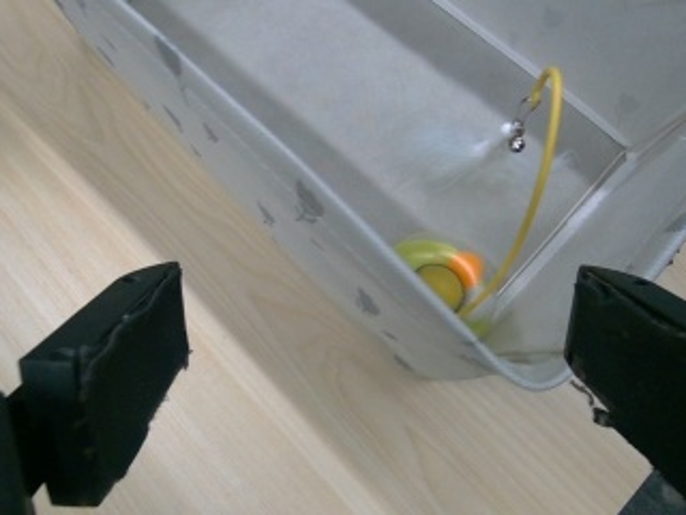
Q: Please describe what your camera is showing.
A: Two black gripper fingers are spread above a pale wood-grain surface, with an open grey bin between them that holds a round yellow-green and orange object and a yellow cord with small shiny beads at its end.
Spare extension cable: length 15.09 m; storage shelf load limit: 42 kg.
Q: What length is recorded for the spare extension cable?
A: The spare extension cable is recorded as 15.09 m long.
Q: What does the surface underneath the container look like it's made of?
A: It looks like light-coloured wood, or a wood-grain laminate.
Q: Let me know the depth of the point at x=61, y=48.
A: 0.442 m
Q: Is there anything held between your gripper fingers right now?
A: No, my black fingers are open and don't appear to be holding anything.
